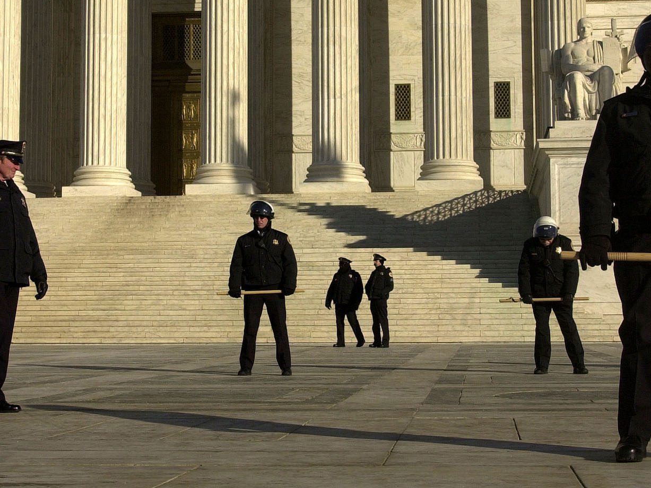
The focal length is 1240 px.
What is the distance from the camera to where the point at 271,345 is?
22.9 metres

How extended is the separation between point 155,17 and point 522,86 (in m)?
14.5

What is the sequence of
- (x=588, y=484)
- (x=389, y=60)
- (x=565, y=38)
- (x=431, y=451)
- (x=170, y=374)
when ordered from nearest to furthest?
1. (x=588, y=484)
2. (x=431, y=451)
3. (x=170, y=374)
4. (x=565, y=38)
5. (x=389, y=60)

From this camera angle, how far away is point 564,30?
37.6 m

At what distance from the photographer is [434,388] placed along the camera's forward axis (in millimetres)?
11912

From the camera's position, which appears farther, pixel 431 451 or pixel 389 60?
pixel 389 60

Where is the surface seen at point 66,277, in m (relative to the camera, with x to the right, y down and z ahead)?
(-6.09, 0.78, 28.99)

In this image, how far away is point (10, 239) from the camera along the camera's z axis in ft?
33.1

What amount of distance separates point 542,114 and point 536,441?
103 feet

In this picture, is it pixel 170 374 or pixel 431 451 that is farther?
pixel 170 374

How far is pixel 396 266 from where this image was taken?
93.0 feet

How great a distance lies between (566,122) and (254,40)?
47.6ft

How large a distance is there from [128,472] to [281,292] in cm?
818

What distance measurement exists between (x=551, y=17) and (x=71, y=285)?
17700 mm

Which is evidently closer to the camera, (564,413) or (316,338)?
(564,413)

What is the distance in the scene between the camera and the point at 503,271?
92.6 feet

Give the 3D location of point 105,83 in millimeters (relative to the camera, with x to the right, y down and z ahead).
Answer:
(-6772, -4948, 37966)

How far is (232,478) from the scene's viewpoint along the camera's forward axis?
587cm

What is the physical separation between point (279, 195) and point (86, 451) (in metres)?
29.7

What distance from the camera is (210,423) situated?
28.2ft

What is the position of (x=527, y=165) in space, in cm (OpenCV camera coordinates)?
(726, -284, 4474)

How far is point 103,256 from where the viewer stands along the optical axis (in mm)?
30511

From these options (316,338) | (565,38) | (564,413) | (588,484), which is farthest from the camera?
(565,38)
